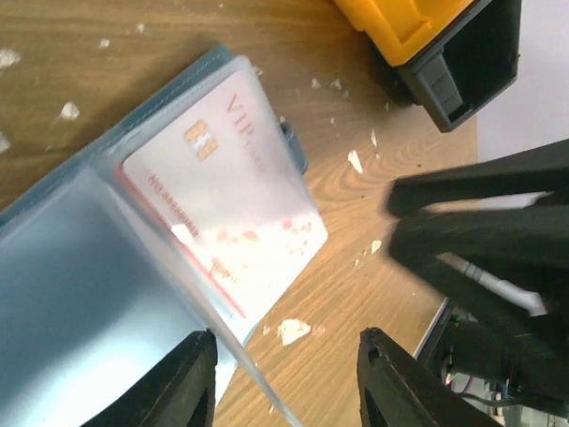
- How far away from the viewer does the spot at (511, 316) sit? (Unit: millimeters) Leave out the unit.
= 113
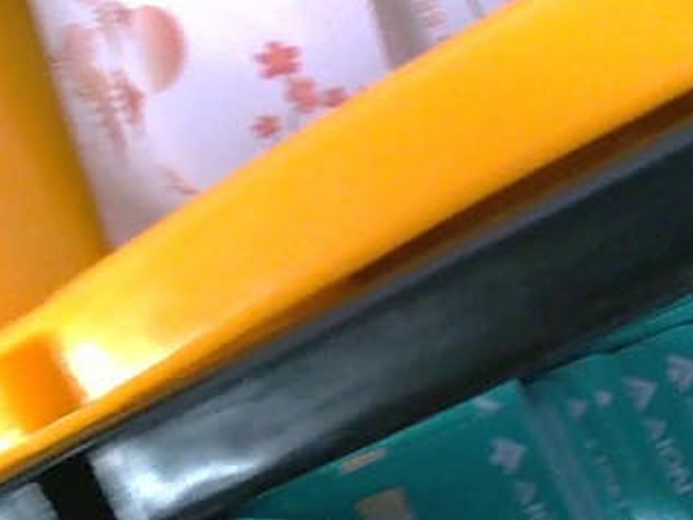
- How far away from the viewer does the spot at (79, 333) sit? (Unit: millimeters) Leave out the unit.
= 69
